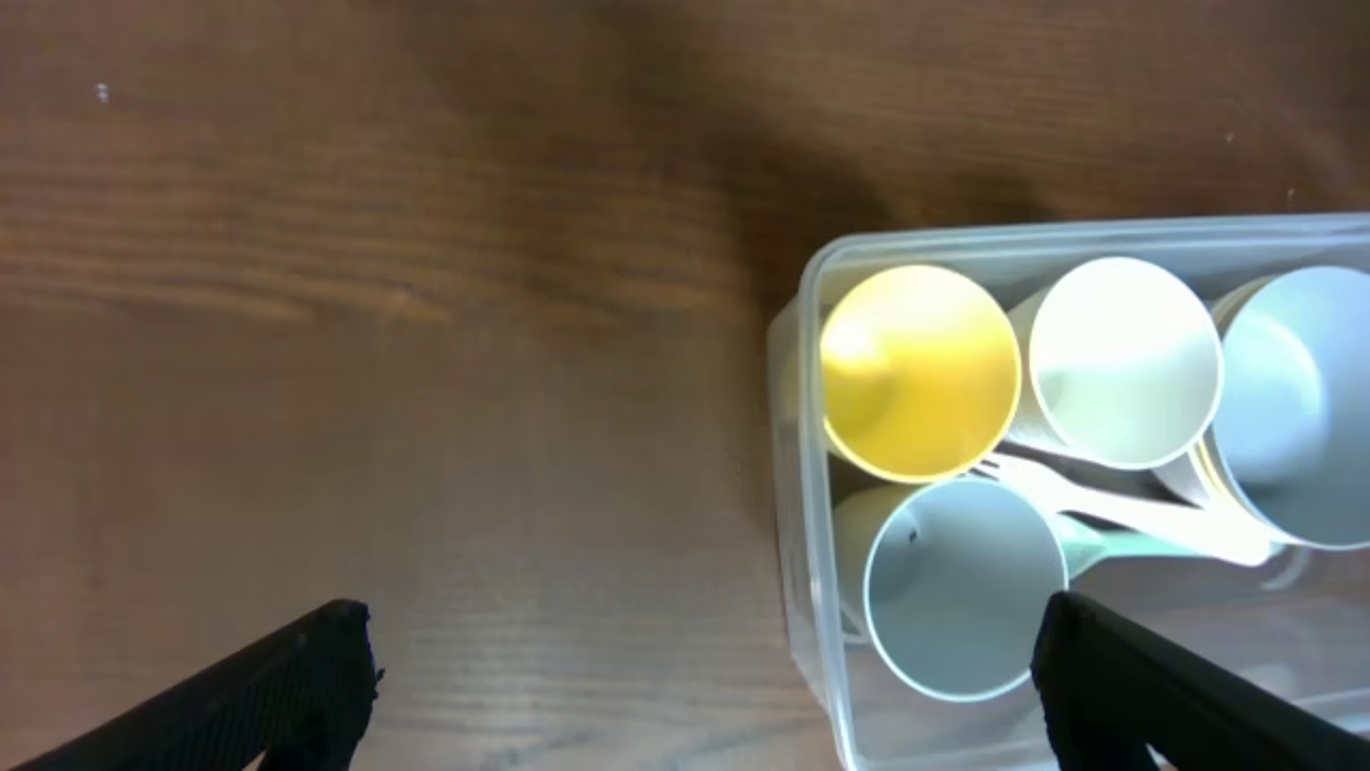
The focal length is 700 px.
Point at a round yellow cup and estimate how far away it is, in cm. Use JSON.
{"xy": [915, 345], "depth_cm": 28.6}
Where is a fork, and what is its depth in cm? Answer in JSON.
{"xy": [1214, 532], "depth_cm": 33.3}
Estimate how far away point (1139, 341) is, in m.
0.26
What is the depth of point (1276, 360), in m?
0.34
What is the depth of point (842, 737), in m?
0.21
